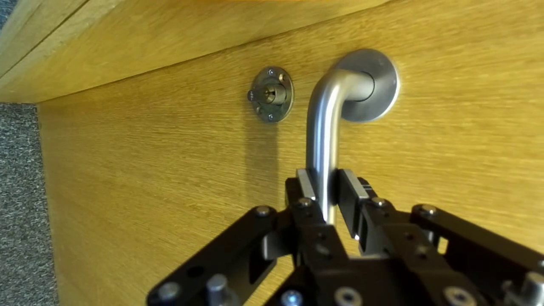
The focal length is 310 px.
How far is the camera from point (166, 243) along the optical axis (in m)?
0.438

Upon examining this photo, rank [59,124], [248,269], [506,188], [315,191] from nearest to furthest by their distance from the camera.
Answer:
[248,269] → [315,191] → [506,188] → [59,124]

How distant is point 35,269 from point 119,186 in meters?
0.673

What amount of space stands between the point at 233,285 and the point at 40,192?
1.102 m

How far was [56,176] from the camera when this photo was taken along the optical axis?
84.1 cm

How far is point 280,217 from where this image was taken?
4.78 inches

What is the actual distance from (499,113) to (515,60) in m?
0.026

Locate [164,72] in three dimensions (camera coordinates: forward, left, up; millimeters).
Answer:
(390, 136, 103)

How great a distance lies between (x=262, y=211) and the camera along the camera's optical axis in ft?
0.390

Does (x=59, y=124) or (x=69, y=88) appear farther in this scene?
(x=59, y=124)

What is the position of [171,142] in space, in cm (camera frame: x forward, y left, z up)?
(39.9, 13.1, 1.6)

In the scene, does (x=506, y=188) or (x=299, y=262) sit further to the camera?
(x=506, y=188)

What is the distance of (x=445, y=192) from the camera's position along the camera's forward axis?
17.9 centimetres

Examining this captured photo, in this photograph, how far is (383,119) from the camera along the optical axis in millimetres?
200

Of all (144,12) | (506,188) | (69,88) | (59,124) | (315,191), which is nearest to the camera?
(315,191)

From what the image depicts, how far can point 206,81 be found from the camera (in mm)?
329

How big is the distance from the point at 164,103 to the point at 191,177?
4.19 inches

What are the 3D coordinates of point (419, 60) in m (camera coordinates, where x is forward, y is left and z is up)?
(0.181, -0.085, 0.055)

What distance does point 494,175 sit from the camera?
16.2cm

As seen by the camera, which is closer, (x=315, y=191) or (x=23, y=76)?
(x=315, y=191)

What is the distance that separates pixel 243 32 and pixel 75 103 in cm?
58.4

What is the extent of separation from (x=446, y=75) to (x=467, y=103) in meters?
0.019

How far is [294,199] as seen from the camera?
0.468ft
